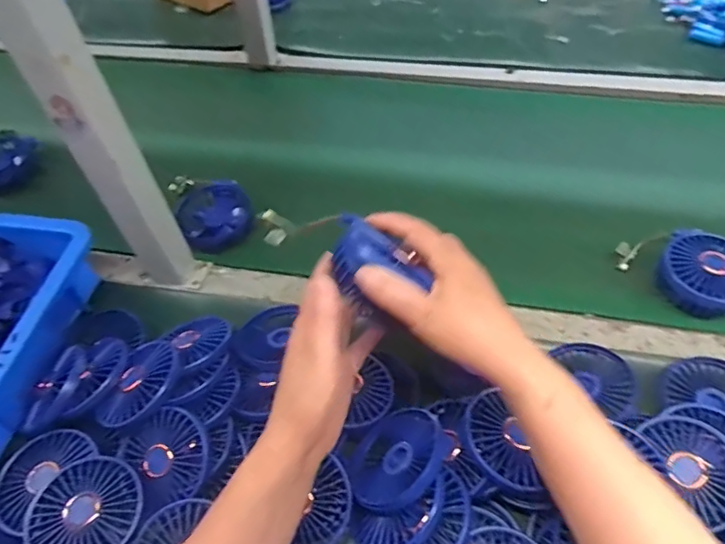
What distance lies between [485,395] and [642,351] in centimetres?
17.8

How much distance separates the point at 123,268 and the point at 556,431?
509 millimetres

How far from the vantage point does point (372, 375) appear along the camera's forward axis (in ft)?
1.665

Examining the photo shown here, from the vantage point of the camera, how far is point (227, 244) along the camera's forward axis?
2.080 feet

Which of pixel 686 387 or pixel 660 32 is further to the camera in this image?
pixel 660 32

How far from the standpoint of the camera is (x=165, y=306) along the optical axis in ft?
1.950

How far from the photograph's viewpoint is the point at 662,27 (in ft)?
2.836

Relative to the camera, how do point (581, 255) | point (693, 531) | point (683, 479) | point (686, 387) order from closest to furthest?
point (693, 531)
point (683, 479)
point (686, 387)
point (581, 255)

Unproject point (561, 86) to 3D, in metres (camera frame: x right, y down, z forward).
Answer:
(0.290, -0.270, 0.797)

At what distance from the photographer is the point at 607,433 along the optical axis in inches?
12.99

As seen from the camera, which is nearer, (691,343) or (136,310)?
(691,343)

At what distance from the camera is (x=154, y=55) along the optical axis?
33.62 inches

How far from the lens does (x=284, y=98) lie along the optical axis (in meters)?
0.838

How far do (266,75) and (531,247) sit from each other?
0.474m

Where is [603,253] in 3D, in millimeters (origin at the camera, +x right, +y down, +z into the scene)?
(273, -21, 620)

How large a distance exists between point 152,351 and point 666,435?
17.83 inches

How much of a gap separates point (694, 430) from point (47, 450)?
542mm

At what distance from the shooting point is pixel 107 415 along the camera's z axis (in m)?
0.475

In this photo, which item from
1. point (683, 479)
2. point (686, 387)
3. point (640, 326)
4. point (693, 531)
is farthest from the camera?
point (640, 326)

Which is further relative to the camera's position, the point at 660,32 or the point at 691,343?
the point at 660,32

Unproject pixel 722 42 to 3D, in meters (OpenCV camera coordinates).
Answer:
(0.542, -0.346, 0.825)

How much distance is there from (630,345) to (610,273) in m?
0.116

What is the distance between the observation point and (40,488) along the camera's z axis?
444 millimetres
